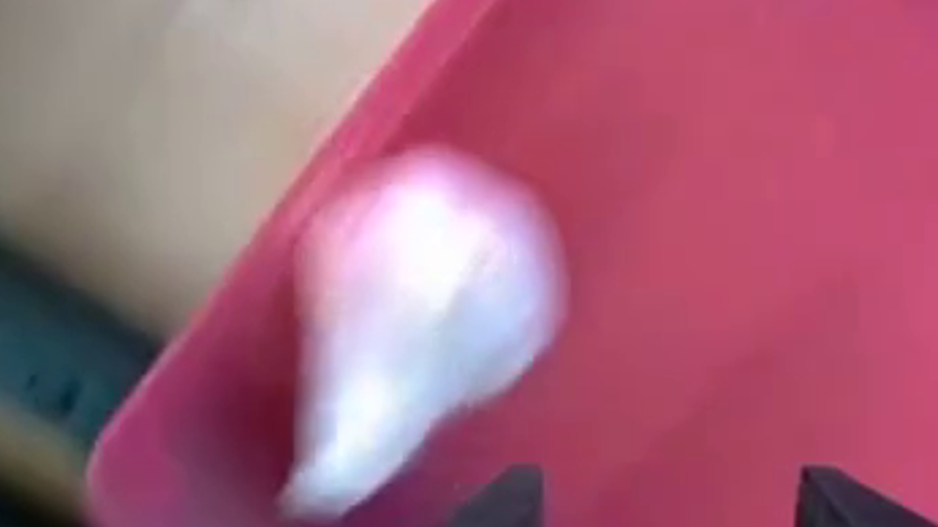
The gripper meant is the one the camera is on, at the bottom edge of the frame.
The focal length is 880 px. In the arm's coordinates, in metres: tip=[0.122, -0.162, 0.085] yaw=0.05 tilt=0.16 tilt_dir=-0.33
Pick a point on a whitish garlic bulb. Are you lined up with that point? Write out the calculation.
Whitish garlic bulb: at (414, 313)
Spot straight below the gripper: (547, 274)
Offset right in the image ≈ -0.028 m
Offset up in the image ≈ 0.000 m
Image right, in the arm's axes = (cos(yaw), sin(yaw)) = (cos(0.05), sin(0.05)) = (0.999, 0.050)
Image up, in the arm's axes = (-sin(yaw), cos(yaw)) = (-0.050, 0.999)
Move = offset right · image right + offset up · image up = -0.028 · (0.999, 0.050) + 0.000 · (-0.050, 0.999) = (-0.028, -0.001) m
Target = tip + move = (0.122, -0.162) + (-0.028, -0.001) = (0.094, -0.163) m
Length of the move = √((-0.028)² + (-0.001)²) = 0.028 m
Lined up (within 0.02 m)? 0.028 ≥ 0.02, so no
